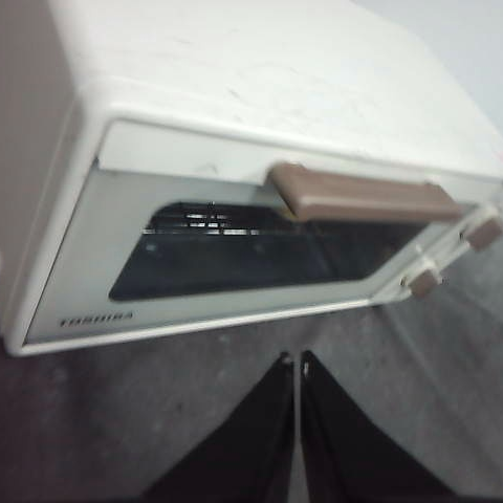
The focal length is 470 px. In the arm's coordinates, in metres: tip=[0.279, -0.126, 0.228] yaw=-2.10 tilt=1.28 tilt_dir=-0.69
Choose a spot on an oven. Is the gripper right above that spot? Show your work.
Oven: pixel (269, 200)
Going straight down, the gripper lands: below the picture
Error right in the picture: about 0.000 m
Error up in the picture: about 0.111 m
Picture right, in the arm's axes = (cos(yaw), sin(yaw)) = (cos(-2.10), sin(-2.10)) = (-0.505, -0.863)
Picture up, in the arm's axes = (-sin(yaw), cos(yaw)) = (0.863, -0.505)
Move = error right * picture right + error up * picture up = 0.000 * (-0.505, -0.863) + 0.111 * (0.863, -0.505) = (0.096, -0.056) m
New position = tip + move = (0.279, -0.126) + (0.096, -0.056) = (0.375, -0.182) m
Distance to move = sqrt(0.096^2 + (-0.056)^2) = 0.111 m
Lined up (within 0.02 m)? 0.111 >= 0.02, so no
